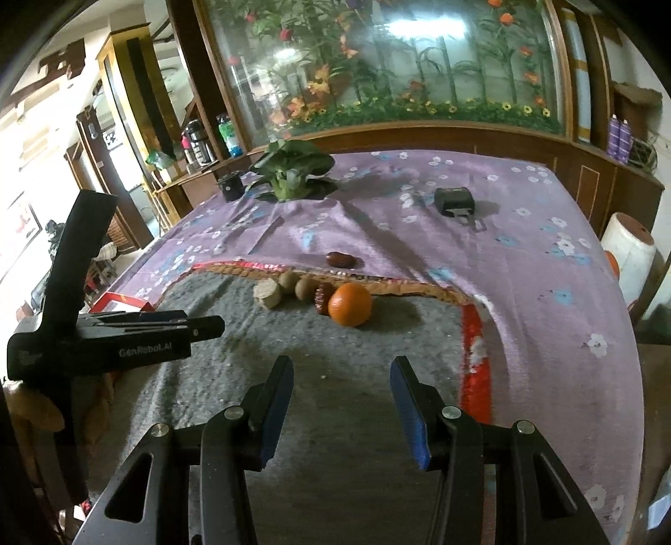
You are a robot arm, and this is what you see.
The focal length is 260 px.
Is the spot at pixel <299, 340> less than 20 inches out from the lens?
Yes.
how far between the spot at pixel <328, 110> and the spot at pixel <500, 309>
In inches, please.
53.8 inches.
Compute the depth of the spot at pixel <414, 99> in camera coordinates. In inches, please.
36.3 inches.
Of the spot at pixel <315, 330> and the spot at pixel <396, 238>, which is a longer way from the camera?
The spot at pixel <396, 238>.
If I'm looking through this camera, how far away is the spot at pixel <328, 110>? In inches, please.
43.3 inches.
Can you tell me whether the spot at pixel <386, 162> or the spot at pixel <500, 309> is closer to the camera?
The spot at pixel <500, 309>.
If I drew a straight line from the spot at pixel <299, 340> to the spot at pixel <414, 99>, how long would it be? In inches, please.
50.1 inches.
